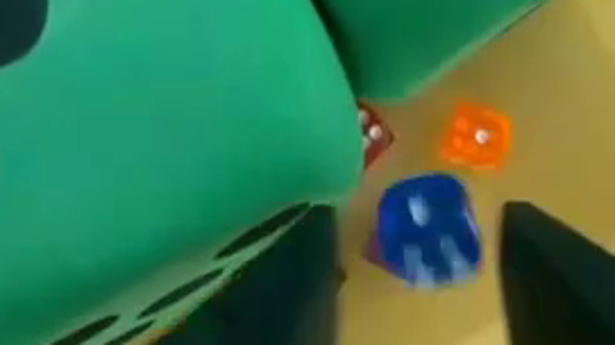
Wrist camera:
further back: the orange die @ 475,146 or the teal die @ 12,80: orange die
